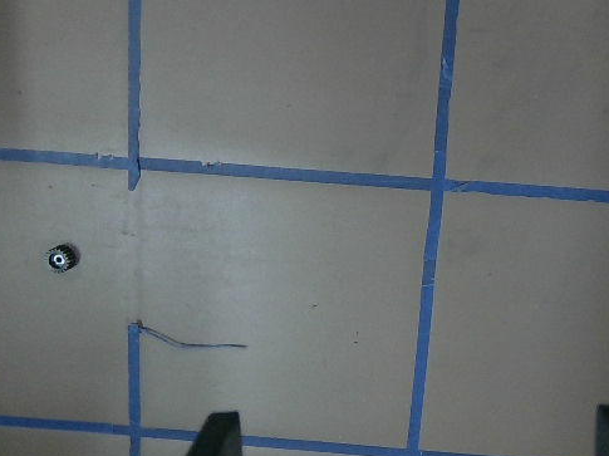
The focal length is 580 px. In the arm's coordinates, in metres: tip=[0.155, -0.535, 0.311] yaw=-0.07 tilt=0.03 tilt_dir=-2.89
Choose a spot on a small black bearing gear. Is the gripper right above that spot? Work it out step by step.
Small black bearing gear: pixel (63, 258)
Going straight down, the gripper lands at: (400, 234)
Gap right in the image: about -0.277 m
Gap up in the image: about -0.014 m
Image right, in the arm's axes = (cos(yaw), sin(yaw)) = (cos(-0.07), sin(-0.07)) = (0.998, -0.070)
Image up, in the arm's axes = (-sin(yaw), cos(yaw)) = (0.070, 0.998)
Move = gap right * image right + gap up * image up = -0.277 * (0.998, -0.070) + (-0.014) * (0.070, 0.998) = (-0.277, 0.005) m
Target = tip + move = (0.155, -0.535) + (-0.277, 0.005) = (-0.122, -0.530) m
Distance to move = sqrt((-0.277)^2 + 0.005^2) = 0.277 m
Lined up (within 0.02 m)? 0.277 >= 0.02, so no
